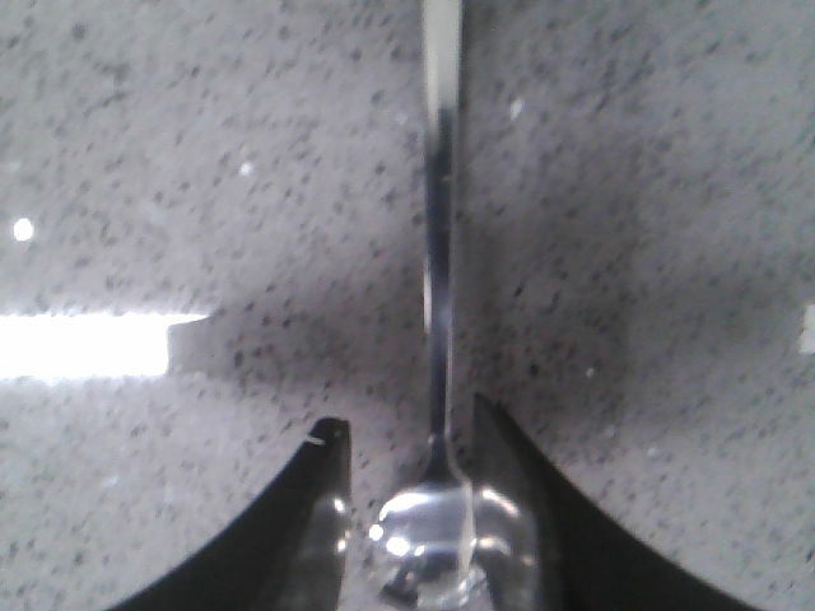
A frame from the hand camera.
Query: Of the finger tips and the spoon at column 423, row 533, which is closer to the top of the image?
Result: the finger tips
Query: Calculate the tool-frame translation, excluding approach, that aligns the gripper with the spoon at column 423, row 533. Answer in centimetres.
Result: right: 0.2 centimetres / down: 4.4 centimetres
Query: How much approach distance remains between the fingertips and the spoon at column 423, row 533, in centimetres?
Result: 3.1 centimetres
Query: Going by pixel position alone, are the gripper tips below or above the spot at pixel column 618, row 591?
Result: above
